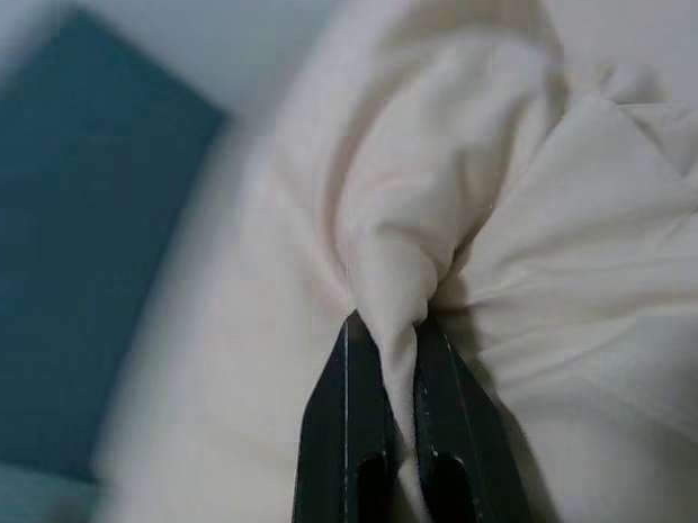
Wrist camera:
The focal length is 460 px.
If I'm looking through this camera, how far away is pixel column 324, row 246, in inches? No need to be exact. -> 5 inches, roughly.
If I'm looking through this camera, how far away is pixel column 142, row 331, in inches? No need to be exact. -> 36 inches, roughly.
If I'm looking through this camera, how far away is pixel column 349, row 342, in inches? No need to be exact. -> 3 inches, roughly.
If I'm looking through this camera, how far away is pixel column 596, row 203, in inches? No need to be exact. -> 4 inches, roughly.
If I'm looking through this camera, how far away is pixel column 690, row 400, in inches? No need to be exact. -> 3 inches, roughly.
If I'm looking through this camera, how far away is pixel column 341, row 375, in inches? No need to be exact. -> 3 inches, roughly.
